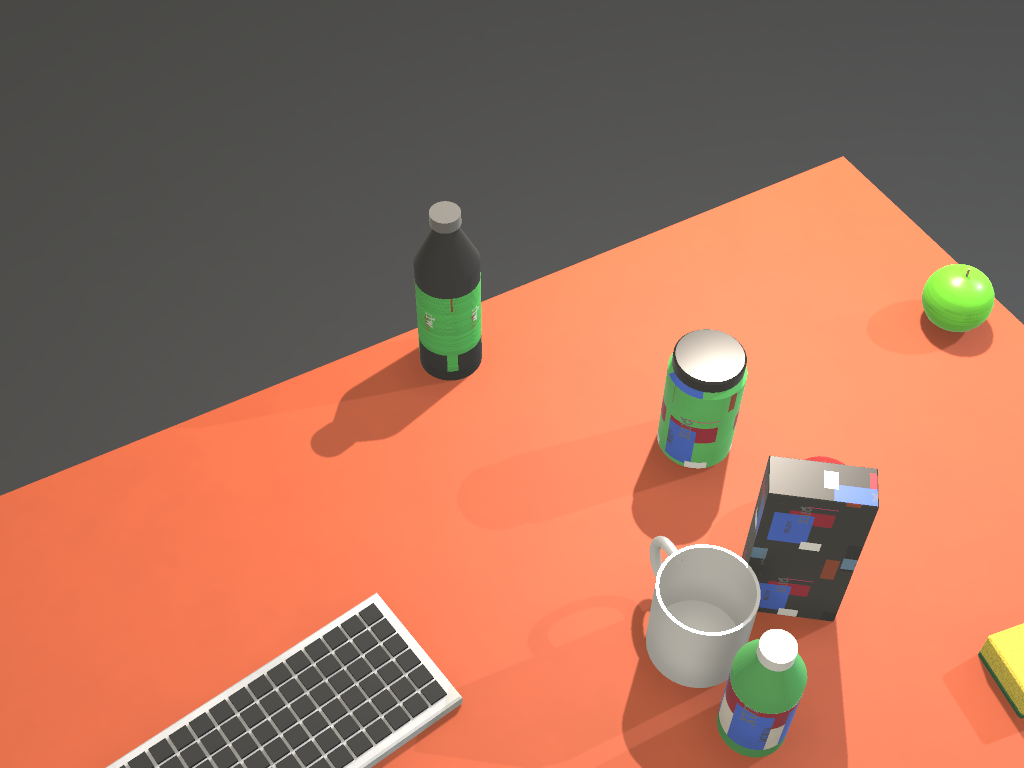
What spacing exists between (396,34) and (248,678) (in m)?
1.984

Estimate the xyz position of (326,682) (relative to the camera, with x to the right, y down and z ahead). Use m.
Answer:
(-0.160, 0.257, 1.137)

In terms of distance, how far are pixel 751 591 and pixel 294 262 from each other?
147.7 cm

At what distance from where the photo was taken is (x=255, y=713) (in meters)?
1.115

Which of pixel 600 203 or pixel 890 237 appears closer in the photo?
pixel 890 237

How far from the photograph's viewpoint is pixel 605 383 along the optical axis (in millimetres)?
1367

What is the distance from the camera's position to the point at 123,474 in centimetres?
129.0

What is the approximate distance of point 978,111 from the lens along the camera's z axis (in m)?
2.701

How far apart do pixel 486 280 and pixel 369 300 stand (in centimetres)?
21.4

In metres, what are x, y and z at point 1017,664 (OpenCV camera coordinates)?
(0.433, 0.240, 1.131)

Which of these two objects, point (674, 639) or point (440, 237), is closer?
point (674, 639)

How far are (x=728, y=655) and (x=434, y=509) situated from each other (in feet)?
1.043

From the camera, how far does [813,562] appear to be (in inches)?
44.25

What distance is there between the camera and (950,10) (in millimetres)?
2920

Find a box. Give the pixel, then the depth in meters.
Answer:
(809, 534), 1.093 meters

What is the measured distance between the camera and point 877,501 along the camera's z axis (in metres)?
1.054

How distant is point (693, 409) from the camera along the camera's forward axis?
122.5cm

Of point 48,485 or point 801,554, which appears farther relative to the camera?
point 48,485
